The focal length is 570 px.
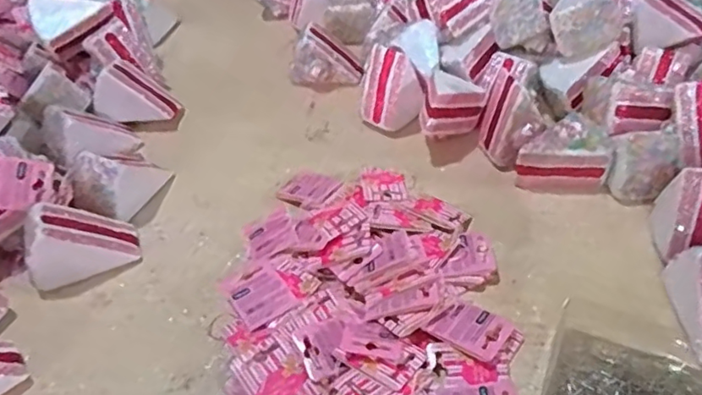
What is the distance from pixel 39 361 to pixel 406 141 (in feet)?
1.365

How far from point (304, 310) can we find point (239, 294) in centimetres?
5.7

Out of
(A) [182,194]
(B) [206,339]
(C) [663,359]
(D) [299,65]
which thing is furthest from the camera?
(D) [299,65]

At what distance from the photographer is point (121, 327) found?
498mm

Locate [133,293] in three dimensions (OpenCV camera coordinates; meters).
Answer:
(-0.196, 0.088, 0.525)

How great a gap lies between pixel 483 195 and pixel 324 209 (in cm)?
16.7

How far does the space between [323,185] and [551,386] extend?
295mm

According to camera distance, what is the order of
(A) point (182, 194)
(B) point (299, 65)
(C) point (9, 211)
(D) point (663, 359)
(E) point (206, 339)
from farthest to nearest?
(B) point (299, 65)
(A) point (182, 194)
(C) point (9, 211)
(E) point (206, 339)
(D) point (663, 359)

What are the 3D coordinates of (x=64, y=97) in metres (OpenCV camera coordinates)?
(-0.324, -0.113, 0.673)

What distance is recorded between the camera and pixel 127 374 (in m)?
0.466

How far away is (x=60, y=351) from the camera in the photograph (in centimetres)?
48.6

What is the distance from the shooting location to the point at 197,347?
0.473 meters

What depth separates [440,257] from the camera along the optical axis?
0.497 m

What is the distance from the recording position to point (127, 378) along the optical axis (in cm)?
46.3

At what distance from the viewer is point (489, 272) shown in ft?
1.599

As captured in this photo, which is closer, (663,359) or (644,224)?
(663,359)

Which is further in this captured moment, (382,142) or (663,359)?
(382,142)

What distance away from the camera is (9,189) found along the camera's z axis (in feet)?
1.755

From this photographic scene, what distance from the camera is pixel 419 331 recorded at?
440 millimetres

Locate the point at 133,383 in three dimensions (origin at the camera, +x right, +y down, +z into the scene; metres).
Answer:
(-0.173, 0.149, 0.460)

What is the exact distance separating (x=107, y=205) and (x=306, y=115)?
0.252m

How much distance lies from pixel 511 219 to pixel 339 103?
0.914 feet
